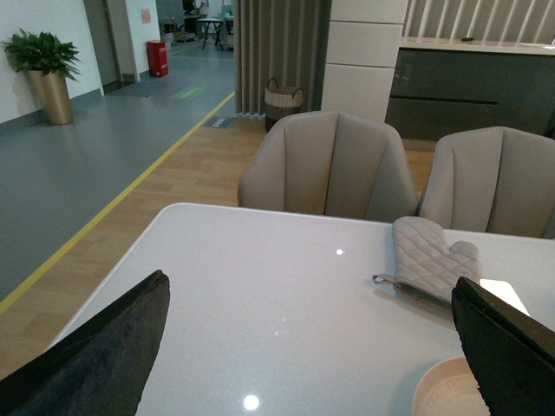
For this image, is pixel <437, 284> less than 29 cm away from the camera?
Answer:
no
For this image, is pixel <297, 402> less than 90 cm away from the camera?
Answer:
yes
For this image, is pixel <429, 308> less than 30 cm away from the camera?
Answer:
no
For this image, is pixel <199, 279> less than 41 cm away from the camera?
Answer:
no
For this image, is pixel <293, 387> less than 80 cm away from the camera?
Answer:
yes
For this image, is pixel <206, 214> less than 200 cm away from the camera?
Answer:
yes
